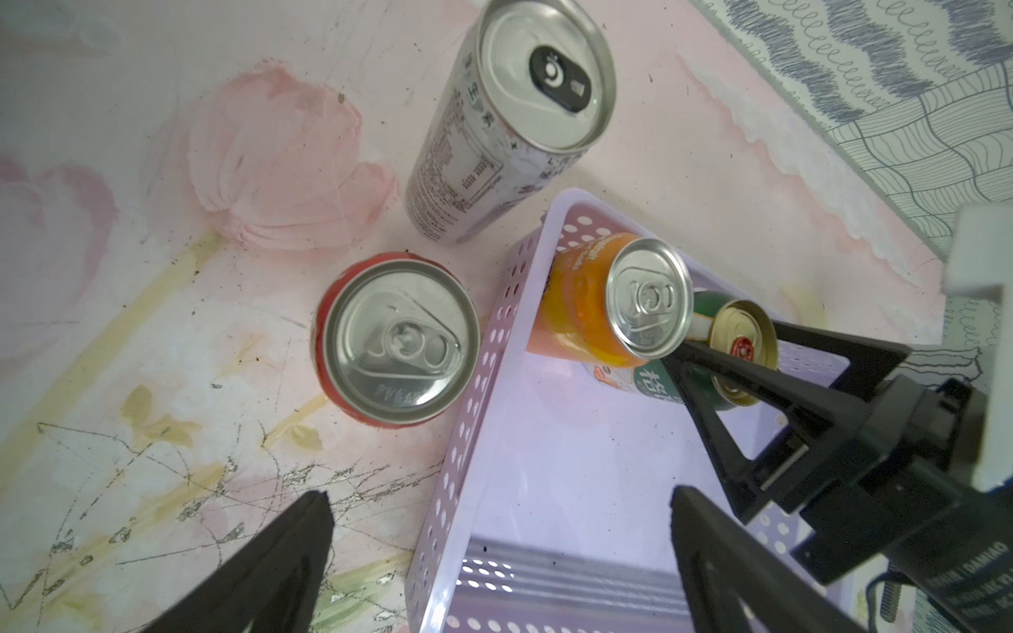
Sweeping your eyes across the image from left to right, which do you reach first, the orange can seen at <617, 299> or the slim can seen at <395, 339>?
the slim can
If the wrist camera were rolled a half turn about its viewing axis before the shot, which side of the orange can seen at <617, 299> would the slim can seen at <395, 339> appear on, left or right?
right
